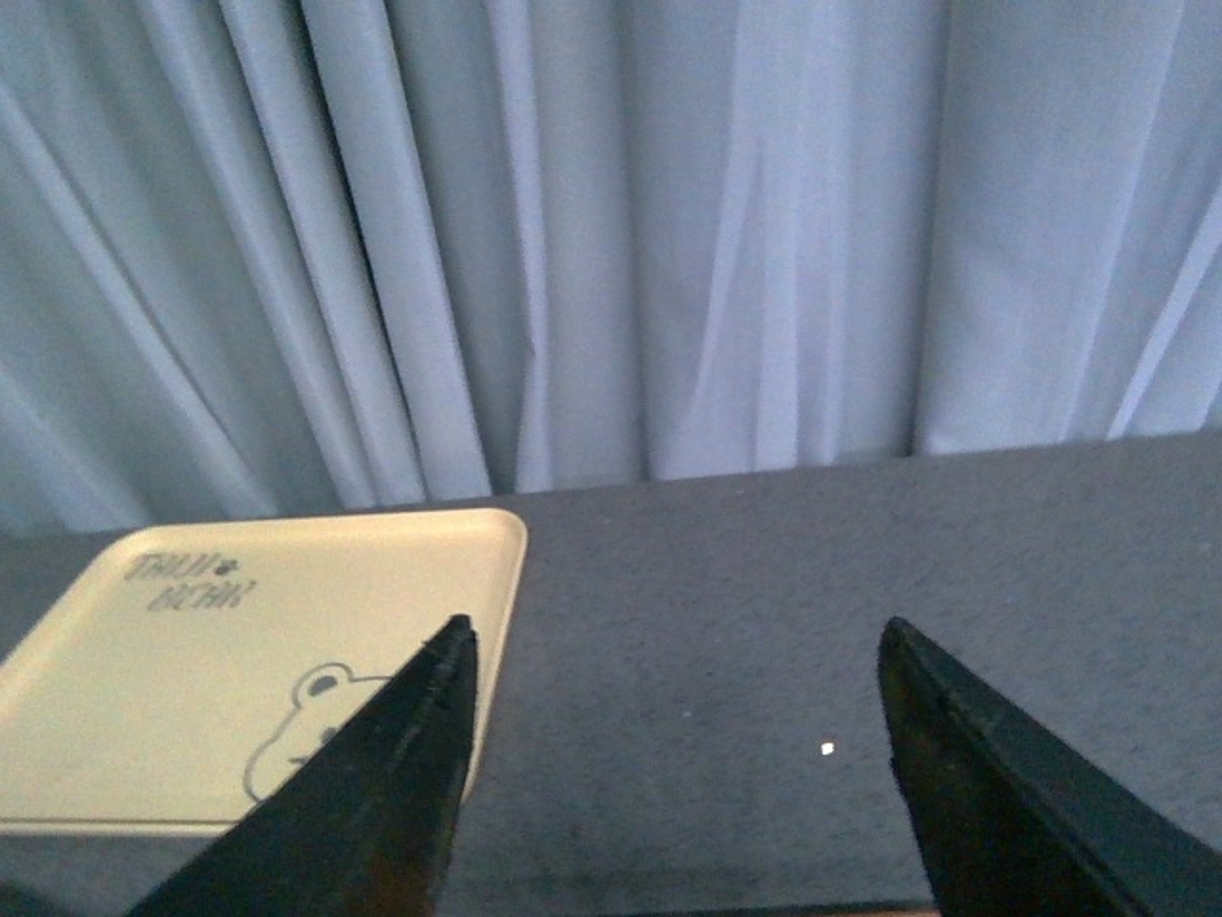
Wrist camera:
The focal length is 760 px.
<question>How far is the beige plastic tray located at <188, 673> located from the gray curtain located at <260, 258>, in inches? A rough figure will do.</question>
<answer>About 10 in.</answer>
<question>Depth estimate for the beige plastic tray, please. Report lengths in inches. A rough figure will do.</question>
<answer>About 17 in.</answer>
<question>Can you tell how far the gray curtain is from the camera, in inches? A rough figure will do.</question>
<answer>About 17 in.</answer>
